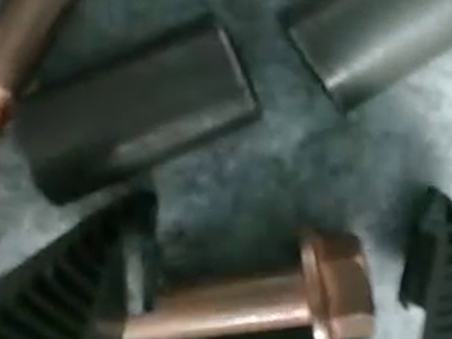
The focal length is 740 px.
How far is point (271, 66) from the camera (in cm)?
11.3
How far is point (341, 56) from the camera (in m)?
0.099
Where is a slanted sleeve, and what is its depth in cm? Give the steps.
Pixel: (141, 103)
Endpoints: (27, 158), (239, 63)
Apparent size = √((239 − 27)² + (158 − 63)²) = 232 px
True size ≈ 3.2 cm
Distance from the camera = focal length × true size / apparent size = 740 × 3.2 / 232 = 10.2 cm
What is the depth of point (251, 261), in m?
0.118
